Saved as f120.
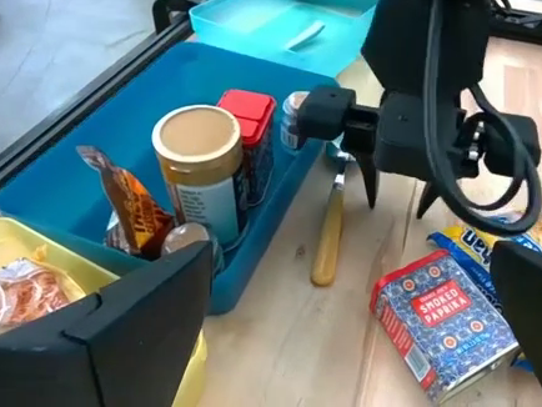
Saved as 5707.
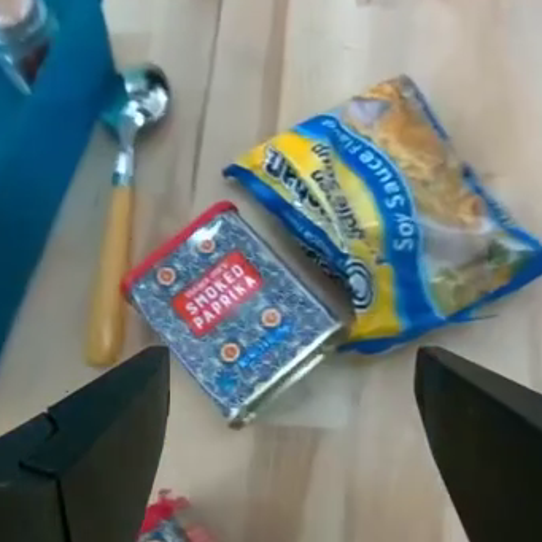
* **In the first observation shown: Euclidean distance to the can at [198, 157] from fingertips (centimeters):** 18
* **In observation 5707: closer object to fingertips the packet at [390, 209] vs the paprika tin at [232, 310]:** paprika tin
